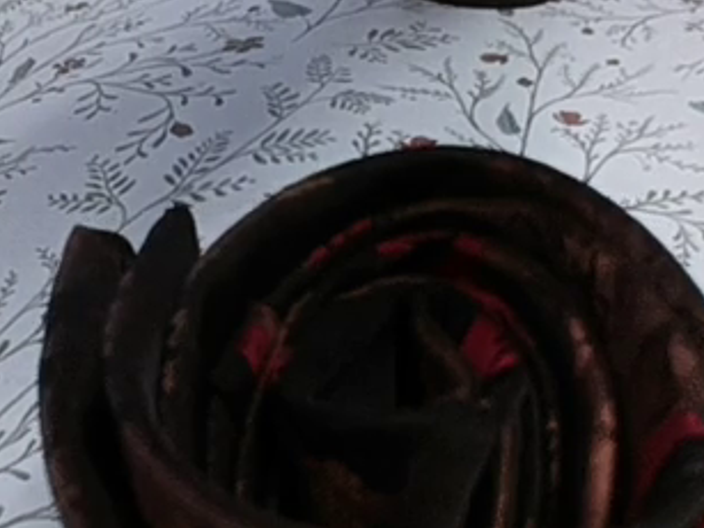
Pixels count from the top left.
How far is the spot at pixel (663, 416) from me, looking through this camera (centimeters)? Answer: The distance from the camera to the spot at pixel (663, 416) is 6.8 cm.
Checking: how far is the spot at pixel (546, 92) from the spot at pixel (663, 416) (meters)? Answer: The distance separating the spot at pixel (546, 92) and the spot at pixel (663, 416) is roughly 0.225 m.
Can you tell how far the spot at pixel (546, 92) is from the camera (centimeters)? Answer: The spot at pixel (546, 92) has a depth from the camera of 27.5 cm.
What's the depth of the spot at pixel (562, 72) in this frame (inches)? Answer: Relative to the camera, the spot at pixel (562, 72) sits at a depth of 11.5 in.
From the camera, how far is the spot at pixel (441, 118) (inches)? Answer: The spot at pixel (441, 118) lies at roughly 10.2 in from the camera.
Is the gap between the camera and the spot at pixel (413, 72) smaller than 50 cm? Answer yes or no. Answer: yes
